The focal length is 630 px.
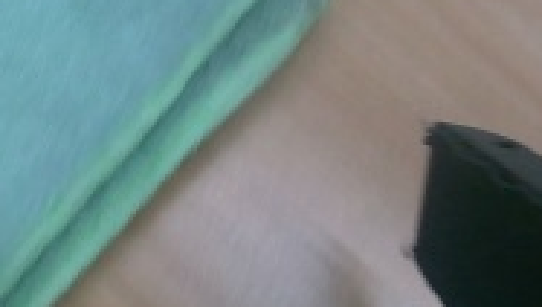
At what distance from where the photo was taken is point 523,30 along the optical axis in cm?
16.5

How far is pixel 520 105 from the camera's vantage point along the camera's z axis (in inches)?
6.16

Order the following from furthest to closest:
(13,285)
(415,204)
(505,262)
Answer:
(415,204) > (13,285) > (505,262)

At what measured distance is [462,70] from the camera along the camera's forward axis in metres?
0.159

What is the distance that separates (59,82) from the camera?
0.466 ft

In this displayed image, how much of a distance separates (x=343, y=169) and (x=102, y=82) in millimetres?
58

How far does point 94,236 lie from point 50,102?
0.109 ft

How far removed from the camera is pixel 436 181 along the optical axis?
0.323 feet

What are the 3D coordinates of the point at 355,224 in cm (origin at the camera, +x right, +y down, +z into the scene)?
(1.7, 1.5, 14.1)

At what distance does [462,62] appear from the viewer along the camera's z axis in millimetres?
160

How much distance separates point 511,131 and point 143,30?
0.087m

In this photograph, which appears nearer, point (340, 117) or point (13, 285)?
point (13, 285)

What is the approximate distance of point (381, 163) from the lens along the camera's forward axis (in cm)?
14.7

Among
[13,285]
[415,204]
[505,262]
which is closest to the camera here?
[505,262]

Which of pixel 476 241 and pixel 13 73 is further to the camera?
pixel 13 73

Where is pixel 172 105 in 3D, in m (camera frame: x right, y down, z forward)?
(-0.022, -0.011, 0.141)

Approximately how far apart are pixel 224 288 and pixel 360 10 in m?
0.077

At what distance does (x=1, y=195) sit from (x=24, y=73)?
0.031 metres

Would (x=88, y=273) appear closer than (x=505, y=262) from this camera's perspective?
No

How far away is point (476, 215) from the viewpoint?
9.0 centimetres

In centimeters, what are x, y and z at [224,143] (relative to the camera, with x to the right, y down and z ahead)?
(-1.1, -0.2, 14.5)

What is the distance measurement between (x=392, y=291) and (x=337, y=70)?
0.170 feet

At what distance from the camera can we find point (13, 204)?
130 mm
